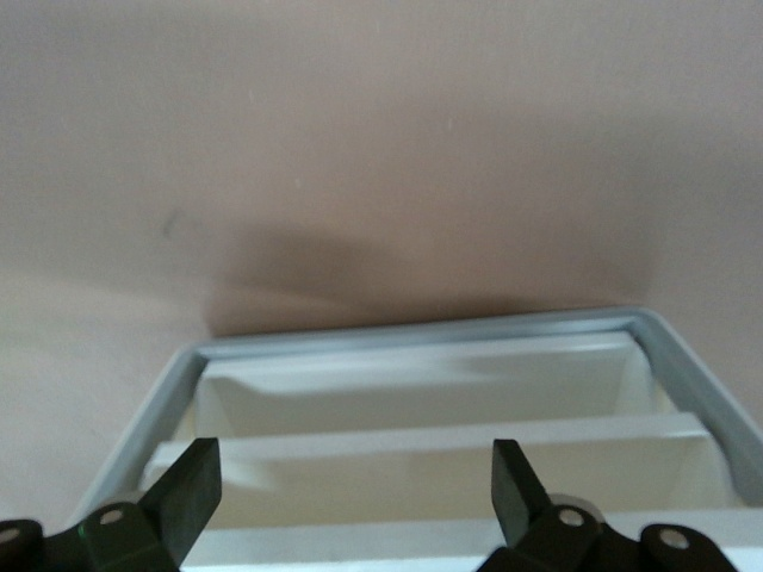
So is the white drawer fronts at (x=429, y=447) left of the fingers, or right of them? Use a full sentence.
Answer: Aligning the TCP with the white drawer fronts at (x=429, y=447) requires a shift to the right.
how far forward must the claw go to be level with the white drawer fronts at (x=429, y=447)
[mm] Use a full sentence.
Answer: Only counting the approach direction, the white drawer fronts at (x=429, y=447) is forward of the fingertip plane by 37 millimeters.
